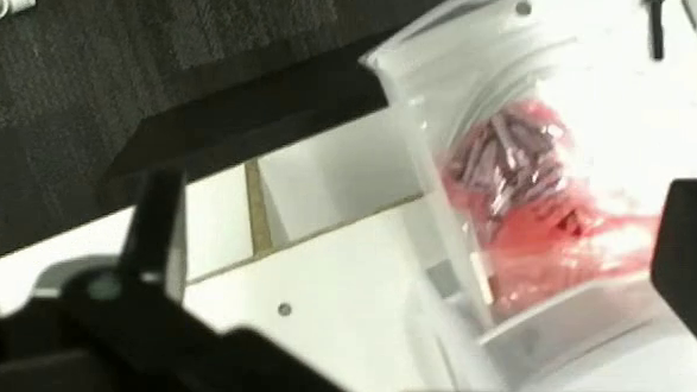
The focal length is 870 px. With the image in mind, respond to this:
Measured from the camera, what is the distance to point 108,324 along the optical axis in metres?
0.104

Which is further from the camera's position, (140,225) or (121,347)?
(140,225)

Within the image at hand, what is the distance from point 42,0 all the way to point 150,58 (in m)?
0.172

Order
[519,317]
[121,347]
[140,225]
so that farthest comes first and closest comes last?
[519,317] → [140,225] → [121,347]

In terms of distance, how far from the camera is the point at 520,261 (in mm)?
421

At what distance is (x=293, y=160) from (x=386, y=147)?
0.084 meters

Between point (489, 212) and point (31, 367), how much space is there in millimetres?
330

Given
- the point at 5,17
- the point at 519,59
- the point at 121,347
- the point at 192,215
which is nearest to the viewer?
the point at 121,347

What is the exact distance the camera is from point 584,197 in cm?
42.3

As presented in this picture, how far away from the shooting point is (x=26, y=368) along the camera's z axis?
10.6 cm

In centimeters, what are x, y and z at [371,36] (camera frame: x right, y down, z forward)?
(3.0, -22.7, 124.2)

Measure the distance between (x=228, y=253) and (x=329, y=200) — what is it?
103mm

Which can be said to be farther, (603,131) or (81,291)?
(603,131)

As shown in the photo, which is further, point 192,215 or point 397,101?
point 192,215

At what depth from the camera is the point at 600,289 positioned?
40.1 centimetres

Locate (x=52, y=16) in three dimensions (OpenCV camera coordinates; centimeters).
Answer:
(-41.8, -25.5, 118.6)

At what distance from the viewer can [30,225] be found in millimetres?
1248

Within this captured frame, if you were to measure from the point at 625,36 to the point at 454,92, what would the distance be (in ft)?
0.271

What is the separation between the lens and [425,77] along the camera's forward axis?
1.368ft

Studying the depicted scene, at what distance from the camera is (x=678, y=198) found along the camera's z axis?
0.160 metres

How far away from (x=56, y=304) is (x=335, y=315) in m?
0.394

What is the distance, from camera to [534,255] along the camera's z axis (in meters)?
0.420

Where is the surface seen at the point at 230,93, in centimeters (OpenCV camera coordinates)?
(-15.8, -13.8, 115.1)
